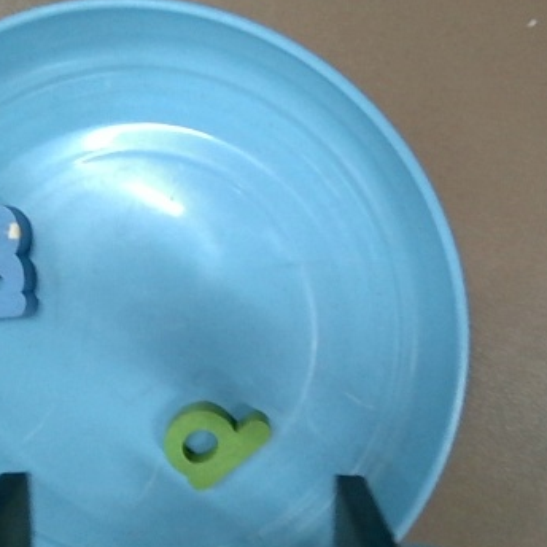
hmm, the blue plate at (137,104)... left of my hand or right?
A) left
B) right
A) left
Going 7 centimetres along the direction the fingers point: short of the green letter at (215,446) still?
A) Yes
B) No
B) No
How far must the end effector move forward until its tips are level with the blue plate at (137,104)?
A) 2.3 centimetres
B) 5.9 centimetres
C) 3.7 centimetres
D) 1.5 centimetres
C) 3.7 centimetres
